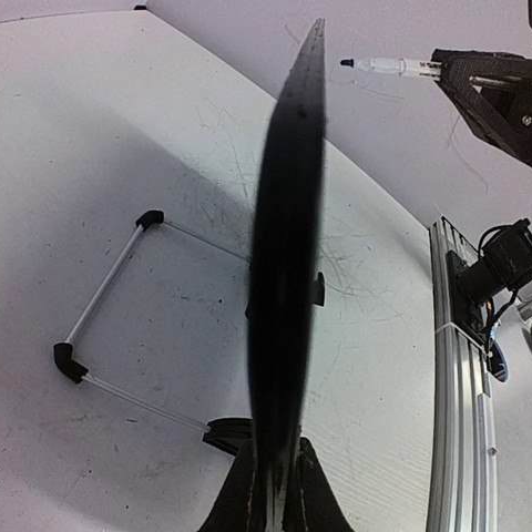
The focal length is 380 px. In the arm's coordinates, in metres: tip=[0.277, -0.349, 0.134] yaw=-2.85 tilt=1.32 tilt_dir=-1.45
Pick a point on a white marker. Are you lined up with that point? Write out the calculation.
White marker: pixel (380, 65)
Going straight down, the gripper lands at: (147, 502)
Offset right in the image: about 0.015 m
Offset up in the image: about 0.168 m
Image right, in the arm's axes = (cos(yaw), sin(yaw)) = (cos(-2.85), sin(-2.85)) = (-0.958, -0.287)
Image up, in the arm's axes = (-sin(yaw), cos(yaw)) = (0.287, -0.958)
Move = offset right * image right + offset up * image up = 0.015 * (-0.958, -0.287) + 0.168 * (0.287, -0.958) = (0.034, -0.165) m
Target = tip + move = (0.277, -0.349) + (0.034, -0.165) = (0.311, -0.514) m
Distance to move = sqrt(0.034^2 + (-0.165)^2) = 0.168 m
Lined up (within 0.02 m)? 0.168 >= 0.02, so no
